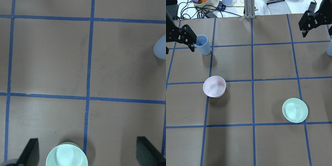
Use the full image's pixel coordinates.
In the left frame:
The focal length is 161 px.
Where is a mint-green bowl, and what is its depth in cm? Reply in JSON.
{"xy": [66, 156], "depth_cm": 48.1}
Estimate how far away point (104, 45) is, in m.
0.470
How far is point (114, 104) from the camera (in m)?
0.475
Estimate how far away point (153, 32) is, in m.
0.464
